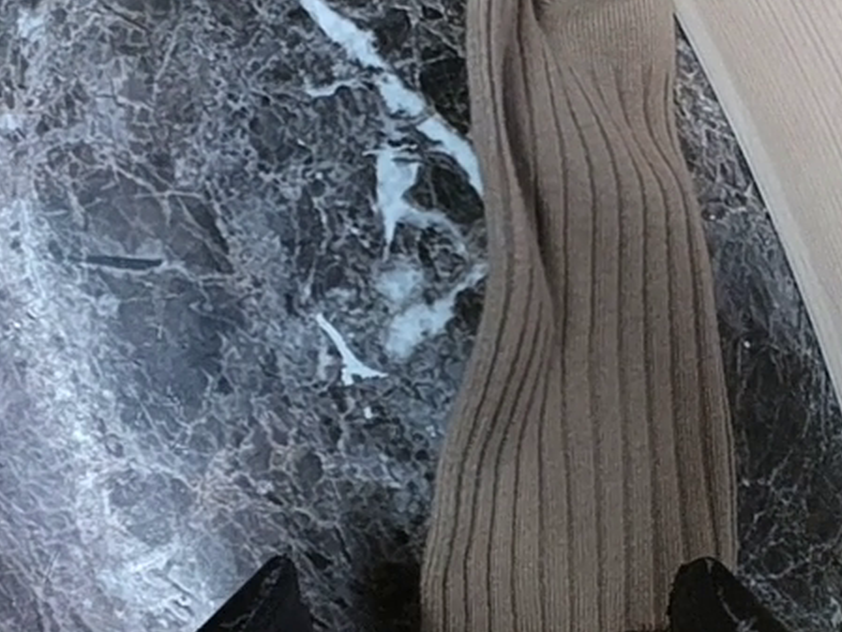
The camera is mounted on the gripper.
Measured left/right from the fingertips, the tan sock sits 1.9 cm to the right.
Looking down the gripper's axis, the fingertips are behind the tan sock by 3.4 cm.
